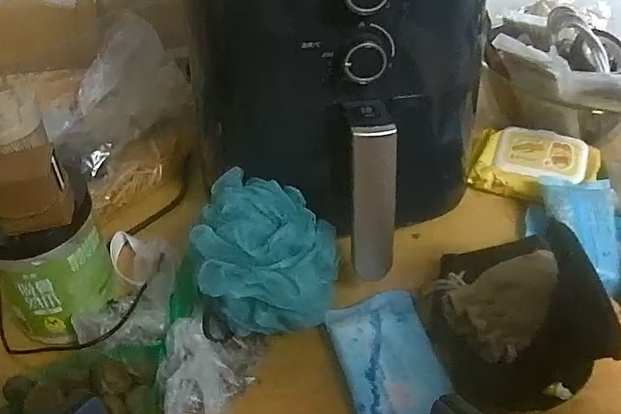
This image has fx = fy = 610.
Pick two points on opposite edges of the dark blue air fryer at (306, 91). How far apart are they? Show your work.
Real size ≈ 22.4 cm
Edge pixels: (196, 91), (477, 92)
Apparent size = √((477 − 196)² + (92 − 91)²) = 281 px
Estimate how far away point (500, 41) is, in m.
0.520
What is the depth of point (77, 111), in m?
0.614
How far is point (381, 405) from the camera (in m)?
0.400
